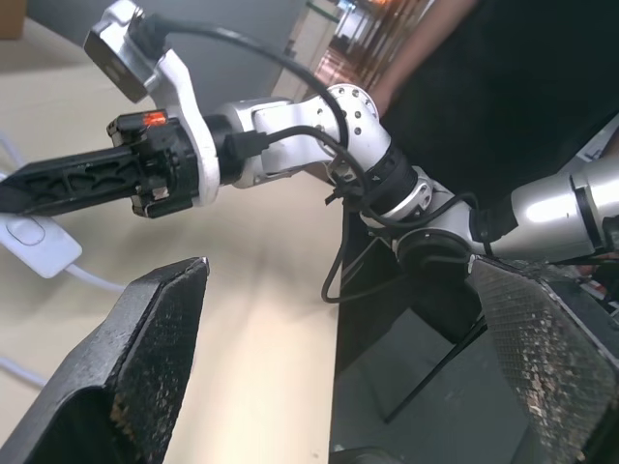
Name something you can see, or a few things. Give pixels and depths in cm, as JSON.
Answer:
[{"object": "switch", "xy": [35, 240], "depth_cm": 19.7}]

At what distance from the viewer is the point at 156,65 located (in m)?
0.21

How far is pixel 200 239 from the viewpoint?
36.2cm

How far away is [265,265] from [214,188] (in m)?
0.15

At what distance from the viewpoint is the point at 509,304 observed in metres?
0.08

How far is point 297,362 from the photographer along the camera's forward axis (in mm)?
301

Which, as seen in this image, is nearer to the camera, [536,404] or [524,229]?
[536,404]

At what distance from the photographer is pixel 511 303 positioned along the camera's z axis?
83mm

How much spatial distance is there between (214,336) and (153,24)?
205 mm

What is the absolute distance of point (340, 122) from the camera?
0.27m

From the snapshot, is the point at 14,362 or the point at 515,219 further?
the point at 515,219

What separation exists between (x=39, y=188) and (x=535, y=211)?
320 mm

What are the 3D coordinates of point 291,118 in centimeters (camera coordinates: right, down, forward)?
(-1.3, -8.2, 27.1)

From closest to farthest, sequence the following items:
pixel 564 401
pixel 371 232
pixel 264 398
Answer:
pixel 564 401, pixel 264 398, pixel 371 232

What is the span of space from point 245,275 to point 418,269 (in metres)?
0.16

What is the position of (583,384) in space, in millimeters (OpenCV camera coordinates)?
(45, 25, 62)

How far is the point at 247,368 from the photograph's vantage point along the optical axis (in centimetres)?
27.4

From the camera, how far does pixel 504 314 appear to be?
0.283ft
